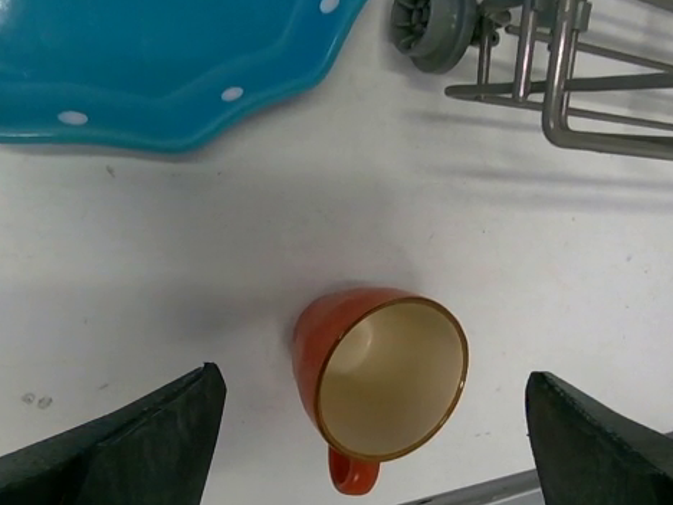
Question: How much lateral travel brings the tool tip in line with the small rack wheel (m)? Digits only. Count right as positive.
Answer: 0.02

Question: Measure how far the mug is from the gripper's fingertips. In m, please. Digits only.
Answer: 0.10

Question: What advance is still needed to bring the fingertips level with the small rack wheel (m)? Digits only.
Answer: 0.12

